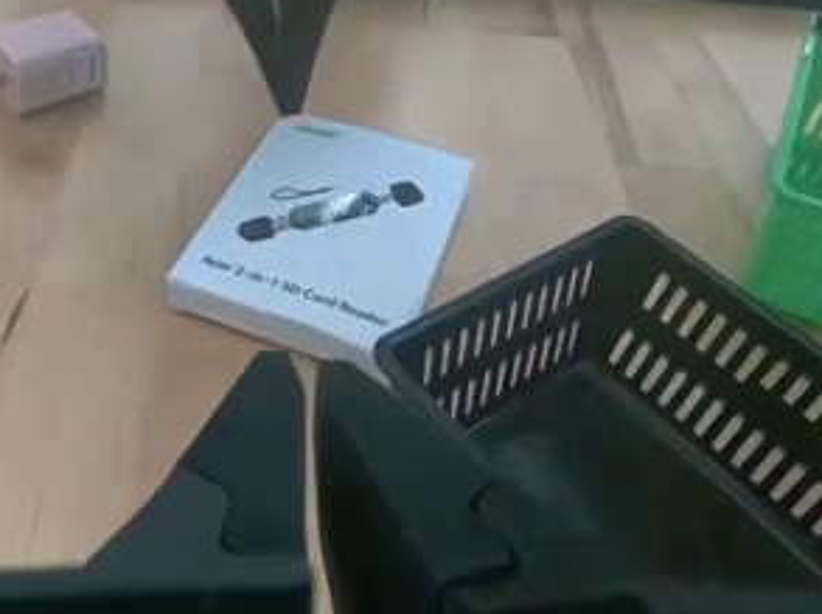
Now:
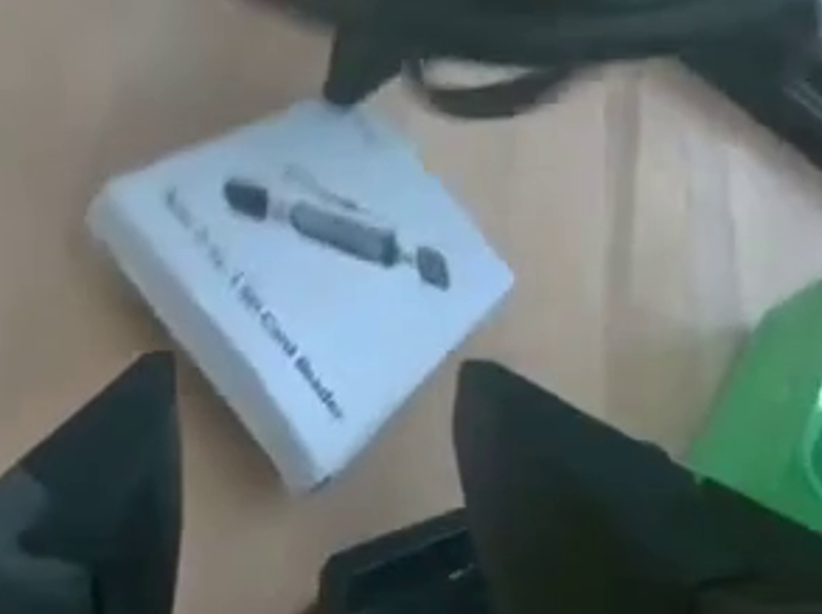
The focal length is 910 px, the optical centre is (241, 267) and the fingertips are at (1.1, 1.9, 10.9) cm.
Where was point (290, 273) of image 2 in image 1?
[307, 257]
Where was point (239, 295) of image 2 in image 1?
[283, 289]
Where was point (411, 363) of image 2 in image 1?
[421, 262]
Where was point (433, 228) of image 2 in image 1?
[395, 168]
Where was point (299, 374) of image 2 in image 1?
[345, 313]
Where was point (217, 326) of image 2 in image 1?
[277, 315]
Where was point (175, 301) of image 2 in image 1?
[244, 315]
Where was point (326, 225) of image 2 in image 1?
[317, 212]
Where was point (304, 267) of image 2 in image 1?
[315, 247]
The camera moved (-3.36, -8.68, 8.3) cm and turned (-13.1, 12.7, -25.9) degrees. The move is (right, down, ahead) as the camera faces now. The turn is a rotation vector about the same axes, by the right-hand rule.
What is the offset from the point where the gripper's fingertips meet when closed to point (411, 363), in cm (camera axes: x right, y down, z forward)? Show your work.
Same point in image 1: (421, 262)
Lens distortion: small
Without the rotation = (421, 262) rotated by (13.1, -12.7, 25.9) degrees = (255, 94)
Parallax in y = 94 - 363 = -269 px
Pixels from centre = 94 - 267 = -173 px
Depth = (focal length × move down - pixels from centre × move ahead) / parallax = (910 × (-8.68) - (-173) × 8.3) / (-269) = (-7898.8 - (-1435.9)) / (-269) = -6462.9 / (-269) = 24.0 cm
Right of the camera = (x - centre x) × depth / focal length = (411 - 241) × 24.0 / 910 = 4.5 cm
Down from the camera = (y - centre y) × depth / focal length = (363 - 267) × 24.0 / 910 = 2.5 cm
Offset = (right, down, depth) - fingertips = (4.5, 2.5, 24.0) - (1.1, 1.9, 10.9) = (3.4, 0.6, 13.1) cm
Between the fingers? no
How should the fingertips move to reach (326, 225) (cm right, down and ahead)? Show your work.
Same point in image 1: (317, 212)
Lens distortion: small
Without the rotation = (317, 212) rotated by (13.1, -12.7, 25.9) degrees = (185, -3)
Parallax in y = -3 - 225 = -228 px
Pixels from centre = -3 - 267 = -270 px
Depth = (focal length × move down - pixels from centre × move ahead) / parallax = (910 × (-8.68) - (-270) × 8.3) / (-228) = (-7898.8 - (-2241)) / (-228) = -5657.8 / (-228) = 24.8 cm
Right of the camera = (x - centre x) × depth / focal length = (326 - 241) × 24.8 / 910 = 2.3 cm
Down from the camera = (y - centre y) × depth / focal length = (225 - 267) × 24.8 / 910 = -1.1 cm
Offset = (right, down, depth) - fingertips = (2.3, -1.1, 24.8) - (1.1, 1.9, 10.9) = (1.2, -3.0, 13.9) cm
Between the fingers? no
